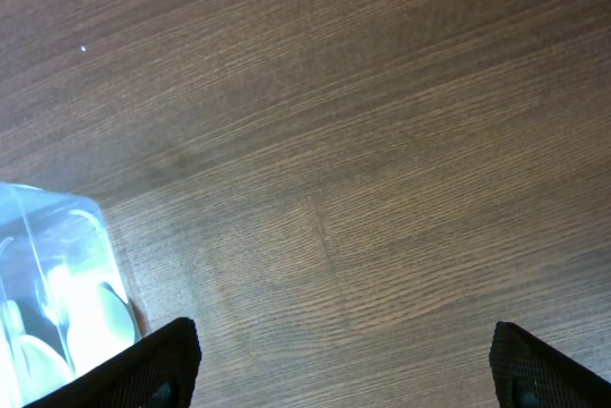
Going 36 centimetres along the direction the fingers point: short of the container at (59,312) still? Write 1 for yes and 0 for no.
Answer: 0
Does the container at (59,312) lie on the left-hand or right-hand side of the gripper?
Answer: Left.
